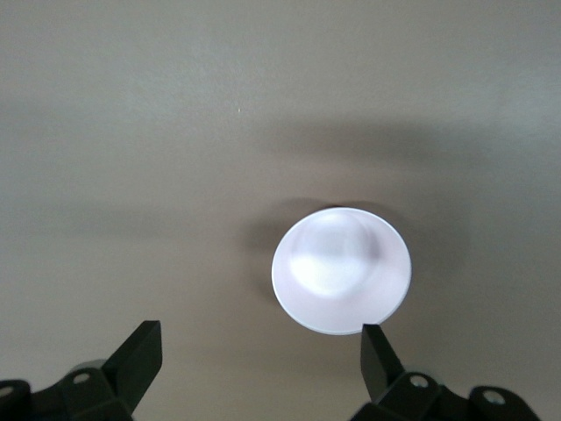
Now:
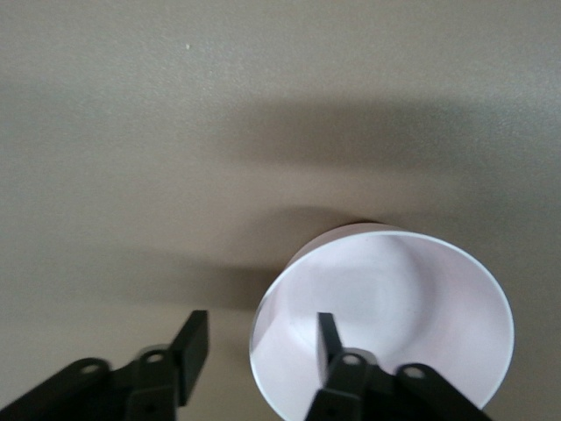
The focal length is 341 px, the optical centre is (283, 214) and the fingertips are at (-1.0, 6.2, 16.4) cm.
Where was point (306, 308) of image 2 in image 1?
[301, 255]
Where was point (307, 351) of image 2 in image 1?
[300, 282]
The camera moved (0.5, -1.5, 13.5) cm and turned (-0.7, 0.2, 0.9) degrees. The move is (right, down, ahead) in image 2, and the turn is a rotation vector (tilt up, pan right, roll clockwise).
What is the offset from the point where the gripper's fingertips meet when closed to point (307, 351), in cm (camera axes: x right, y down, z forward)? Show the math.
Same point in image 1: (300, 282)
Lens distortion: small
Corrected for the turn = (300, 282) rotated by (0.7, -0.2, -0.9) degrees = (300, 277)
Shift in y = 277 − 351 = -74 px
Pixels from centre = 277 − 214 = 63 px
Depth = (focal length × move down − pixels from centre × move ahead) / shift = (341 × (-1.5) − 63 × 13.5) / (-74) = (-511.5 − 850.5) / (-74) = -1362 / (-74) = 18.4 cm
Right of the camera = (x − centre x) × depth / focal length = (307 − 283) × 18.4 / 341 = 1.3 cm
Down from the camera = (y − centre y) × depth / focal length = (351 − 214) × 18.4 / 341 = 7.4 cm
From the fingertips = (right, down, depth) − fingertips = (1.3, 7.4, 18.4) − (-1.0, 6.2, 16.4) = (2.3, 1.2, 2.0) cm
Is that point where the fingertips would close? no
